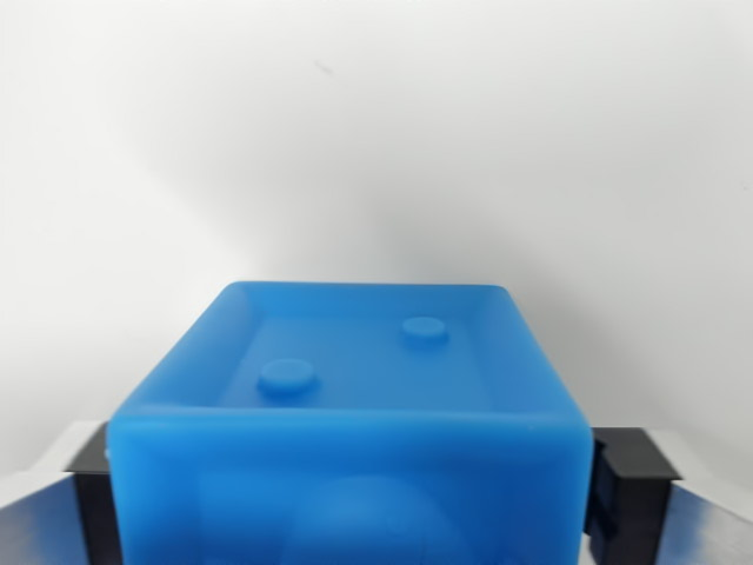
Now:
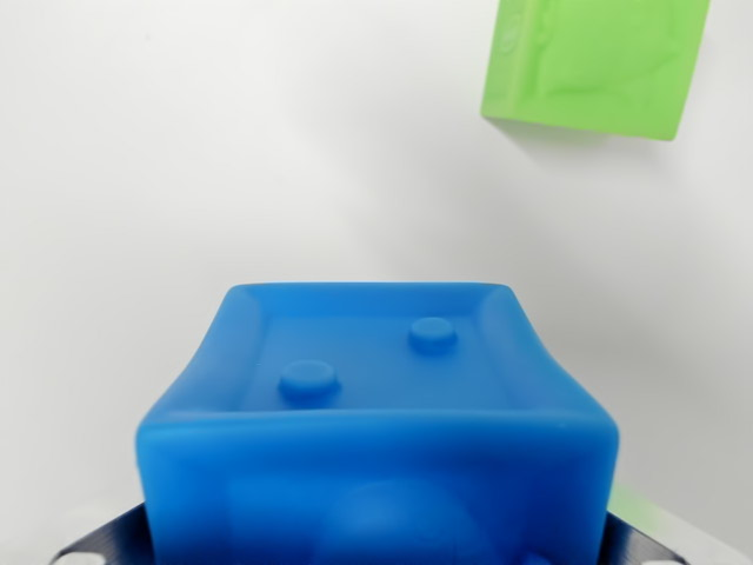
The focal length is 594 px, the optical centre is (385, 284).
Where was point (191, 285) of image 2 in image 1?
[112, 297]
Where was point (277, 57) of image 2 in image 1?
out of view
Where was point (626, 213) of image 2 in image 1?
out of view
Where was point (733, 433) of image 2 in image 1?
out of view
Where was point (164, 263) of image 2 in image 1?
[51, 246]
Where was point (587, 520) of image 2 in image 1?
on the gripper
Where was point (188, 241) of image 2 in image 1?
[106, 199]
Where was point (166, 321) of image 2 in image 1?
[59, 374]
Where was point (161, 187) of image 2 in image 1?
[42, 67]
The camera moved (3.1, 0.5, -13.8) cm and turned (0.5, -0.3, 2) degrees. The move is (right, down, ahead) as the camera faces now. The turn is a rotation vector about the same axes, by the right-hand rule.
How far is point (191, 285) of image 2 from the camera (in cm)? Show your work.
Match in image 1: (112, 297)
Lens distortion: small
With the camera's turn undone = (112, 297) rotated by (-0.5, 0.3, -2) degrees = (116, 312)
Shift in x = 116 - 191 = -75 px
Pixels from centre = 116 - 385 = -269 px
Depth = (focal length · move right - pixels from centre · move ahead) / shift = (594 · 3.1 - (-269) · (-13.8)) / (-75) = (1841.4 - 3712.2) / (-75) = -1870.8 / (-75) = 24.9 cm
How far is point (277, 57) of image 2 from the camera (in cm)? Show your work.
Match in image 1: out of view, so can't triangulate
Depth by eye ≈ 22.7 cm
